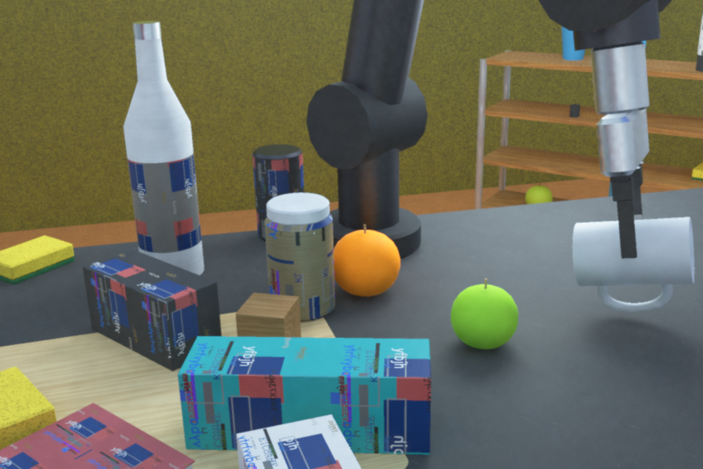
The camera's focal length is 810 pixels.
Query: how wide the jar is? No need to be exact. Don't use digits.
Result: three inches
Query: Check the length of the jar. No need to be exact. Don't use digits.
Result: five inches
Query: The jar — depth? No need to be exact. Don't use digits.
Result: thirty-three inches
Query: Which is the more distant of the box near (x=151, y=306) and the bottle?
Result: the bottle
